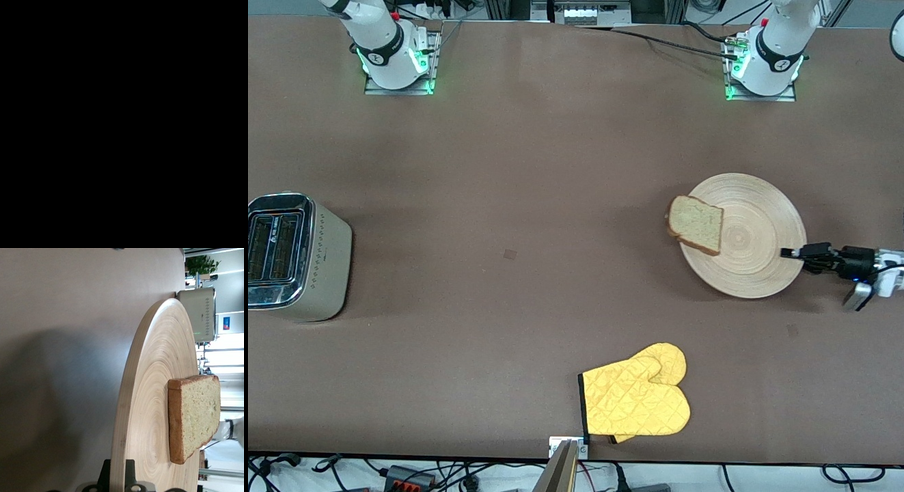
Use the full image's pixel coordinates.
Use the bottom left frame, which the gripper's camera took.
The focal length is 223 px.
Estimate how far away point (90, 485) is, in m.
0.12
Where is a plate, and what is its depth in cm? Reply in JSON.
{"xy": [143, 420], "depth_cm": 23.2}
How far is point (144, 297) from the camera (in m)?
0.50
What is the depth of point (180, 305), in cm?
25.2
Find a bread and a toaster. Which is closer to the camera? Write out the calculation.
Bread: pixel (195, 414), depth: about 32.8 cm
Toaster: pixel (199, 314), depth: about 99.7 cm
Compare the depths: 32.8 < 99.7
Answer: bread
